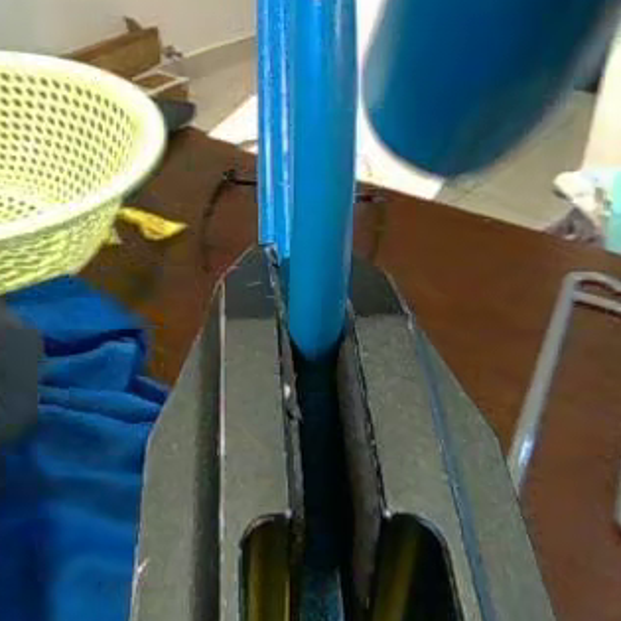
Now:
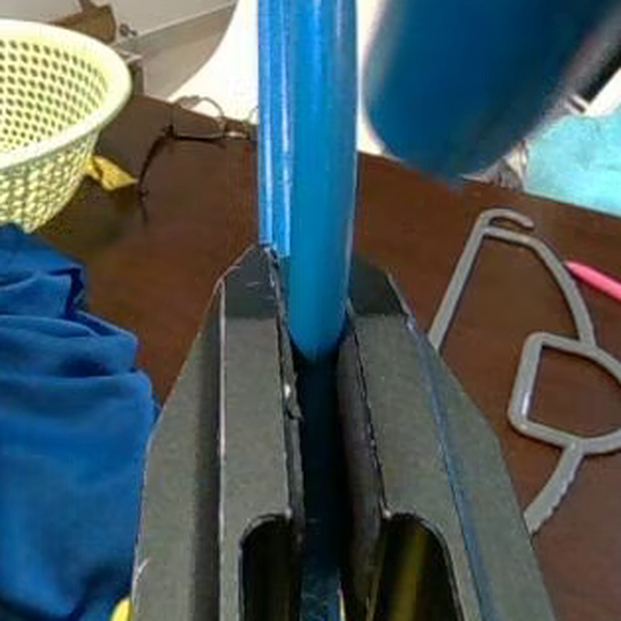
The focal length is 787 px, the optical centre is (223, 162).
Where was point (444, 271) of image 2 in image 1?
[531, 340]
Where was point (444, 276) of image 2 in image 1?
[532, 347]
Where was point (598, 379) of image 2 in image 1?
out of view
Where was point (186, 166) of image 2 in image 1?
[248, 212]
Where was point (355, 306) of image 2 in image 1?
on the gripper
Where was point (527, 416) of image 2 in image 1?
out of view
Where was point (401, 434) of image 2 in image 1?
on the gripper
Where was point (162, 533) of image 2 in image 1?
on the gripper
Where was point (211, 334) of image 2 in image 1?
on the gripper
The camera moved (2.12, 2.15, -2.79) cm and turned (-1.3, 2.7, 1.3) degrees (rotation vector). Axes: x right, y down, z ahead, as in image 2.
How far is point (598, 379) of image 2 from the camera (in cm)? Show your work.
Match in image 1: out of view, so can't triangulate
Depth ≈ 40.6 cm
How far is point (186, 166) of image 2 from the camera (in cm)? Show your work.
Match in image 1: (248, 212)
Lens distortion: small
Without the rotation = (248, 212) rotated by (1.3, -2.7, -1.3) degrees = (212, 194)
Shift in y = 194 − 166 = 28 px
Pixels from centre = 194 − 162 = 32 px
Depth = (focal length × move down − pixels from centre × move ahead) / shift = (787 × 2.15 − 32 × (-2.79)) / 28 = (1692.05 − (-89.28)) / 28 = 1781.33 / 28 = 63.6 cm
